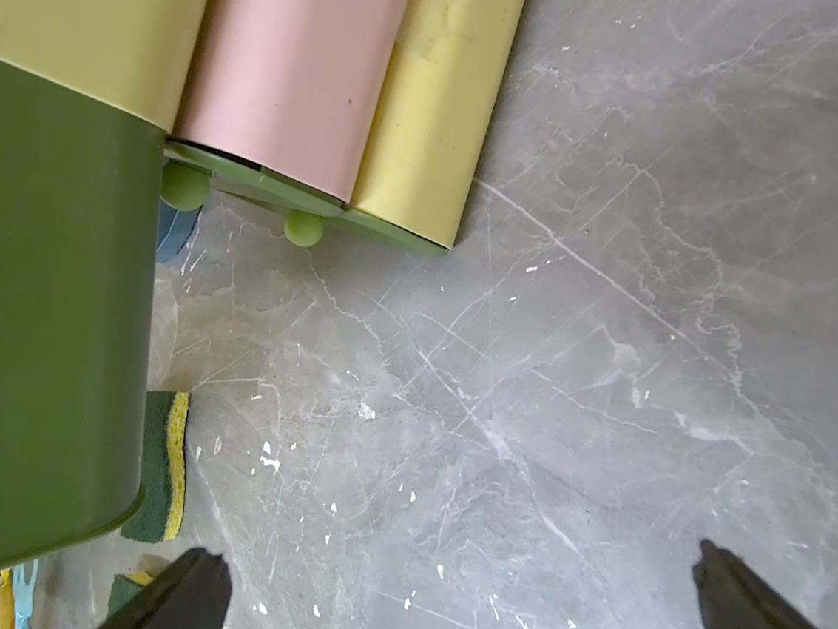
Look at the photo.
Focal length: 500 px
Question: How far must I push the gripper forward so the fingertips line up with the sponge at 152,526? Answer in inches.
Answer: 8.5 inches

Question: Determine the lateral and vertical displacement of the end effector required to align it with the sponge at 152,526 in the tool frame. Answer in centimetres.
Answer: left 23.9 centimetres, down 24.9 centimetres

